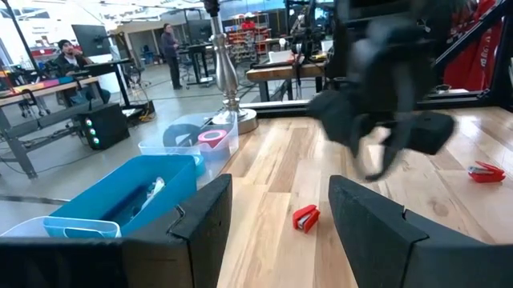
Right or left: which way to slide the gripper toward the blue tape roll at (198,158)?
Left
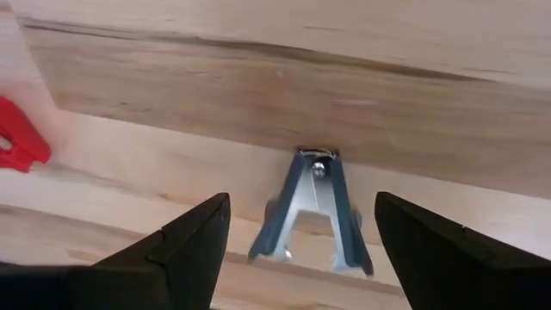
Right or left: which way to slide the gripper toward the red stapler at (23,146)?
Left
